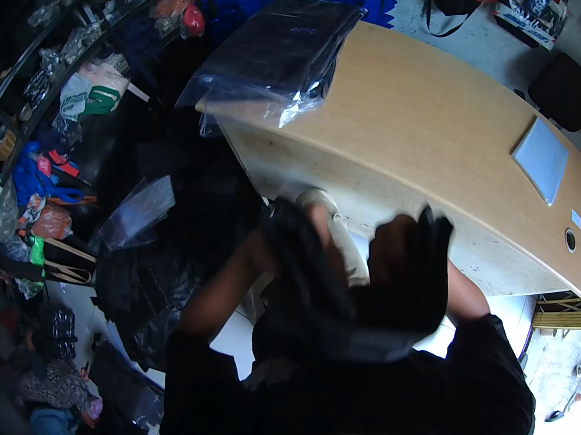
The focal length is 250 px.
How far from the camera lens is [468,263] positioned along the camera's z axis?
0.640m

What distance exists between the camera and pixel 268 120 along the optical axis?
1.606 ft

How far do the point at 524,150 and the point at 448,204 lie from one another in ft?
1.134

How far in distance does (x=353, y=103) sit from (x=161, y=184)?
93.3 centimetres

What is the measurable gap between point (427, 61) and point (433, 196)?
485mm

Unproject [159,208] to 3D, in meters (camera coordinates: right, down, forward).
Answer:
(-0.600, -0.048, 1.010)

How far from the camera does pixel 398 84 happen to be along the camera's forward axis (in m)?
0.504

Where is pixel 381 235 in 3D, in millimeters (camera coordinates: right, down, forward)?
(78, 15, 201)

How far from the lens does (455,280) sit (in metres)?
0.287

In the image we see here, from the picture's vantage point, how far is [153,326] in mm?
942

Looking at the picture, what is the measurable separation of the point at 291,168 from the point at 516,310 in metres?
1.527

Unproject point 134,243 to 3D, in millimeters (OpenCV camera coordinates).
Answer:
(-737, 106, 987)

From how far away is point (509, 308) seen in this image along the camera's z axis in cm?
94.9

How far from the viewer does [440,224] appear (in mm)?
161

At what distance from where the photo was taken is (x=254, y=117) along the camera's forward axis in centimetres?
49.6

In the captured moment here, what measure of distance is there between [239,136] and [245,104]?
149 mm

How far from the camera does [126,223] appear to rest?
99.4 cm
